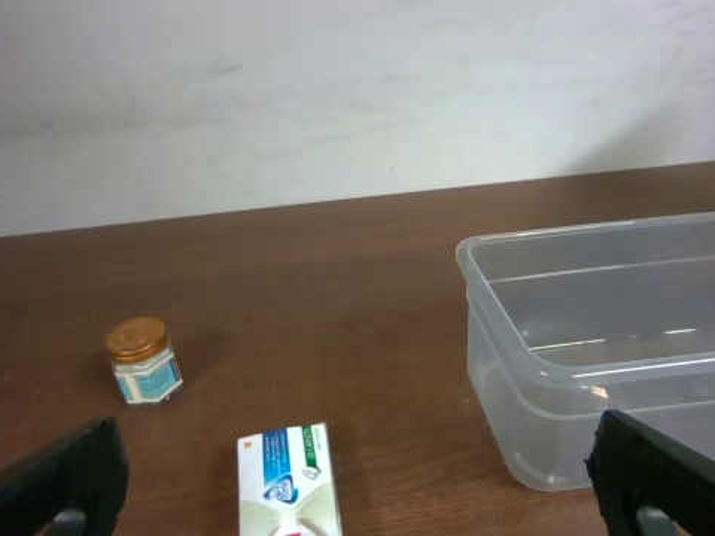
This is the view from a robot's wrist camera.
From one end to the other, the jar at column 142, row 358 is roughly 59 mm.
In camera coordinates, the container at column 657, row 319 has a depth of 347 mm.
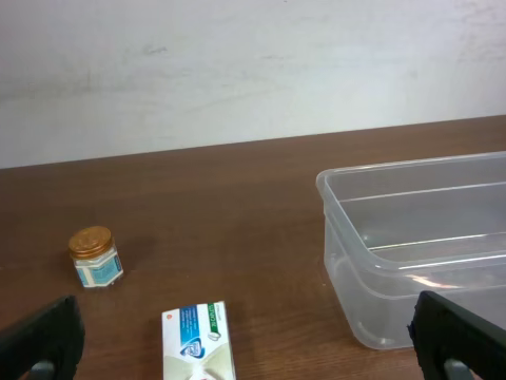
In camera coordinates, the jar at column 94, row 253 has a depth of 317 mm.
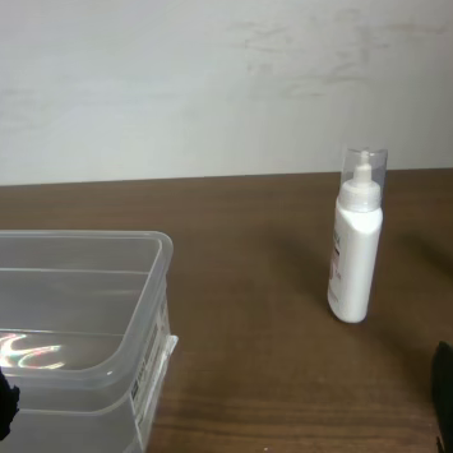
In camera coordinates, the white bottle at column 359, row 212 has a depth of 293 mm.
